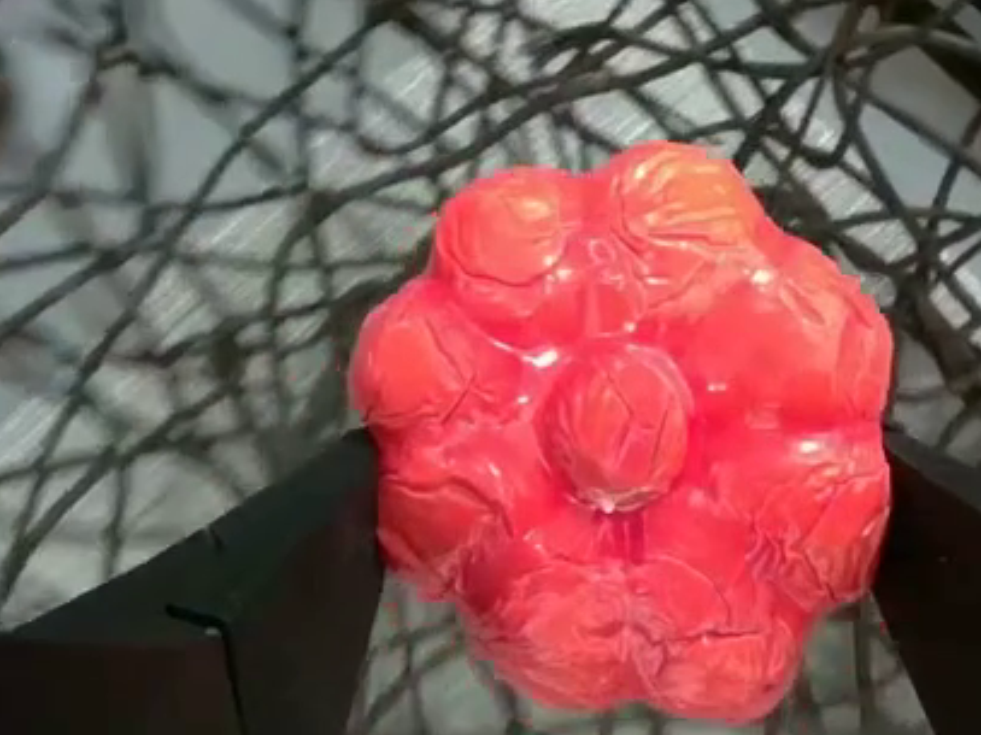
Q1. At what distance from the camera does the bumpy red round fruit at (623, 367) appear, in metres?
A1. 0.086

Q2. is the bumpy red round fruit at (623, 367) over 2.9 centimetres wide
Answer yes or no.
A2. yes

